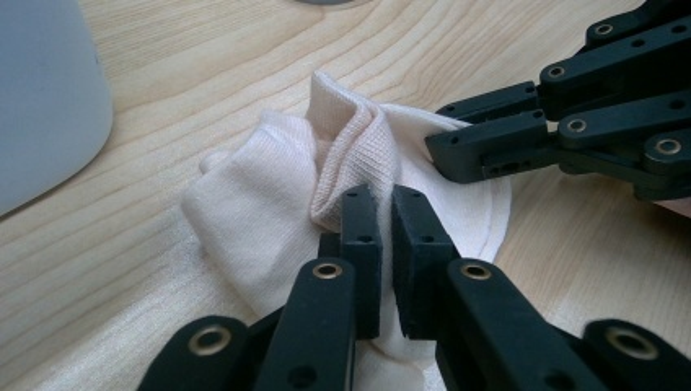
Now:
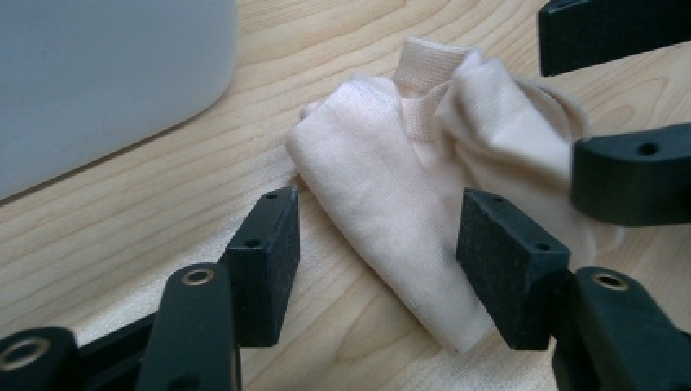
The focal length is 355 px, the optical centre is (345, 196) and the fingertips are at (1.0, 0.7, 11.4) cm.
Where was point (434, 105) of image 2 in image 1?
[339, 162]
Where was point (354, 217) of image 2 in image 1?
[265, 287]
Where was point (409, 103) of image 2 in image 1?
[324, 146]
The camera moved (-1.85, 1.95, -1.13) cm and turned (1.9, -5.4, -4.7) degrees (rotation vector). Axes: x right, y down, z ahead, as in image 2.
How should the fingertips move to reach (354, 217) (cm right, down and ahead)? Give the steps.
In image 1: (265, 287)
Lens distortion: small
With the camera's turn undone = (265, 287) rotated by (-1.9, 5.4, 4.7) degrees = (291, 292)
Parallax in y = 292 - 217 = 75 px
Pixels from centre = 292 - 196 = 96 px
Depth = (focal length × move down - pixels from centre × move ahead) / parallax = (355 × 1.95 - 96 × (-1.13)) / 75 = (692.25 - (-108.48)) / 75 = 800.73 / 75 = 10.7 cm
Right of the camera = (x - centre x) × depth / focal length = (354 - 345) × 10.7 / 355 = 0.3 cm
Down from the camera = (y - centre y) × depth / focal length = (217 - 196) × 10.7 / 355 = 0.6 cm
From the fingertips = (right, down, depth) - fingertips = (0.3, 0.6, 10.7) - (1.0, 0.7, 11.4) = (-0.7, -0.1, -0.7) cm
Would the fingertips close on that exact spot? yes
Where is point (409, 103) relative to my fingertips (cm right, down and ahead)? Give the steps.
In image 1: (324, 146)
Lens distortion: small
With the camera's turn undone = (324, 146) rotated by (-1.9, 5.4, 4.7) degrees = (361, 158)
Parallax in y = 158 - 103 = 55 px
Pixels from centre = 158 - 196 = -38 px
Depth = (focal length × move down - pixels from centre × move ahead) / parallax = (355 × 1.95 - (-38) × (-1.13)) / 55 = (692.25 - 42.94) / 55 = 649.31 / 55 = 11.8 cm
Right of the camera = (x - centre x) × depth / focal length = (409 - 345) × 11.8 / 355 = 2.1 cm
Down from the camera = (y - centre y) × depth / focal length = (103 - 196) × 11.8 / 355 = -3.1 cm
From the fingertips = (right, down, depth) - fingertips = (2.1, -3.1, 11.8) - (1.0, 0.7, 11.4) = (1.1, -3.8, 0.4) cm
Would the fingertips close on that exact spot? no
